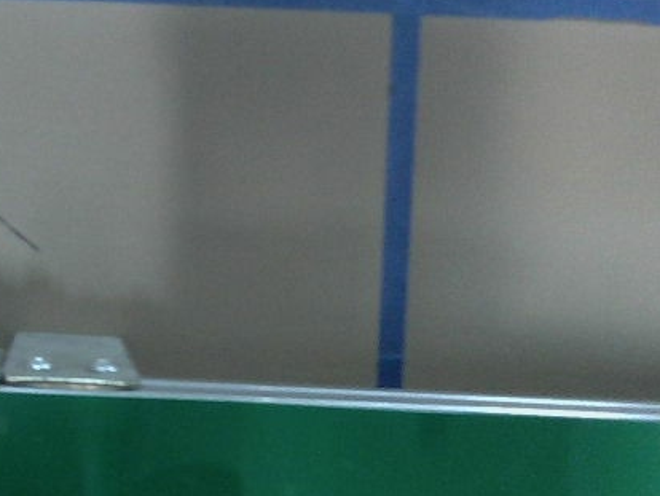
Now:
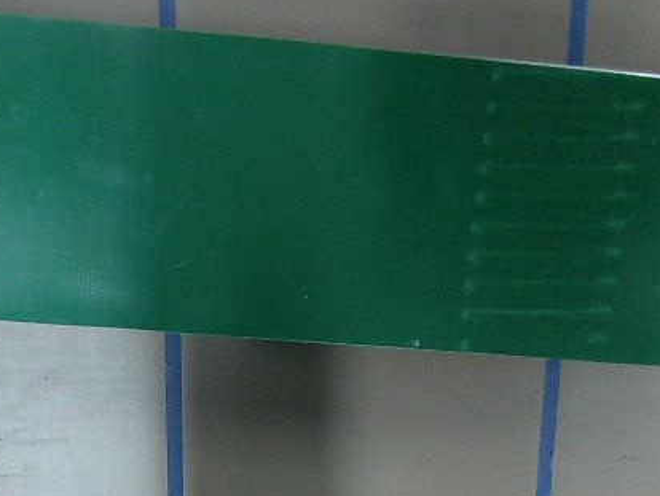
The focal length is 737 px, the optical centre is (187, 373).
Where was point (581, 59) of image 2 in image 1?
out of view
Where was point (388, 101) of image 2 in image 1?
out of view
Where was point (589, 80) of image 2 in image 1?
out of view
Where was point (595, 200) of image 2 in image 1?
out of view
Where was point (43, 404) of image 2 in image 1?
out of view
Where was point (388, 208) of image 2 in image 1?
out of view
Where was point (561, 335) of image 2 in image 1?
out of view
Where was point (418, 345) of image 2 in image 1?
out of view
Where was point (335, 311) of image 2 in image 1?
out of view
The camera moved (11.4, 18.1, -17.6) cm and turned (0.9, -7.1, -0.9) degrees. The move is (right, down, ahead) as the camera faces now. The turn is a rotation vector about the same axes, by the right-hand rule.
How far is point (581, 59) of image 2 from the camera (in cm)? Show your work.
Match in image 1: out of view, so can't triangulate
Depth ≈ 43.7 cm
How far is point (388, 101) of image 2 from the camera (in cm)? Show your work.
Match in image 1: out of view, so can't triangulate
Depth ≈ 37.3 cm
